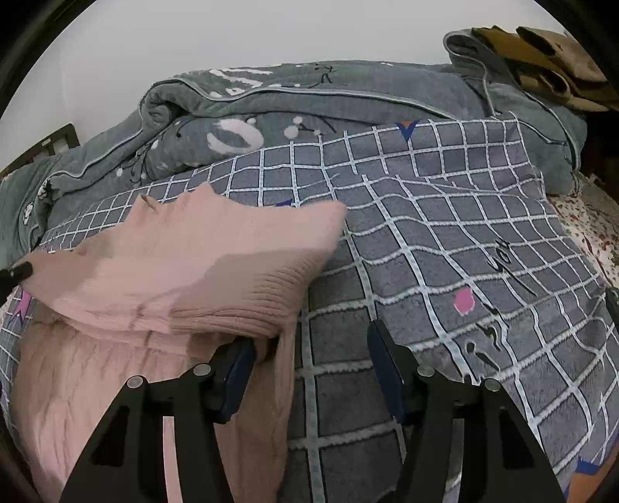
Of the pair the spot at (333,294) and the spot at (419,357), the one farther out is the spot at (333,294).
Measured from the camera, the spot at (305,168) is 30.1 cm away.
Of the spot at (241,133) and the spot at (463,297), the lower depth value goes to the spot at (463,297).
The spot at (206,177) appears at a camera distance of 30.4 cm.
The range from the camera to the spot at (300,257) is 14.6 cm.
